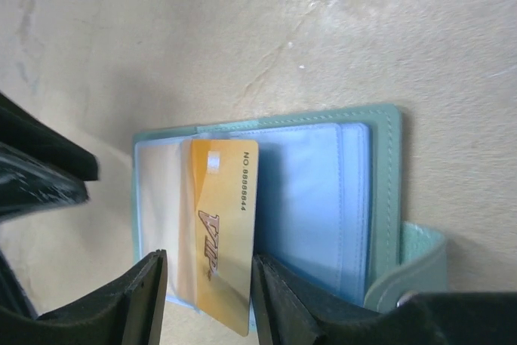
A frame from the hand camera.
Prompt: To line up the gripper with the closing strap at 420,260, which way, right or left, should the closing strap at 420,260 be moved in the camera's view?
Response: left

Prompt: Which way should I push the closing strap at 420,260 to get it closer to the yellow card at 223,204: left or right, from the camera's view?
Response: left

